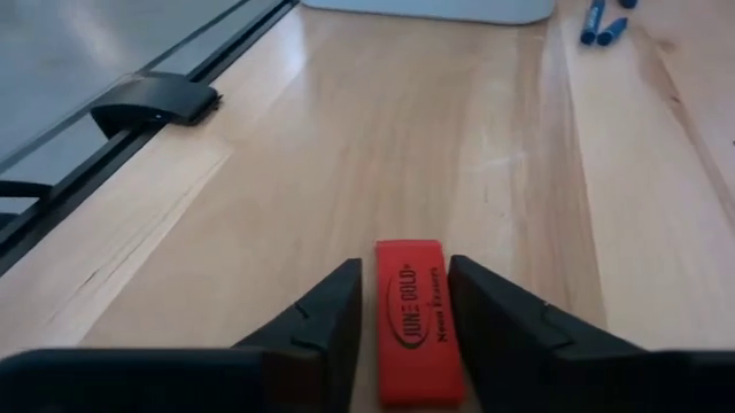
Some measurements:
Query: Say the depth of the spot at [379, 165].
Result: 5.9 in.
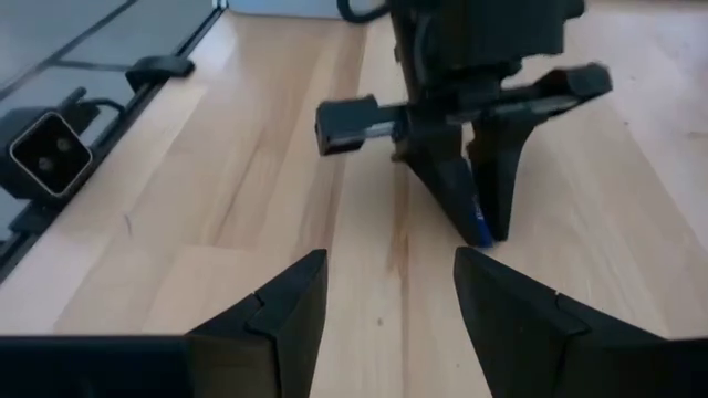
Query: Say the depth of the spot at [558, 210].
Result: 9.6 in.
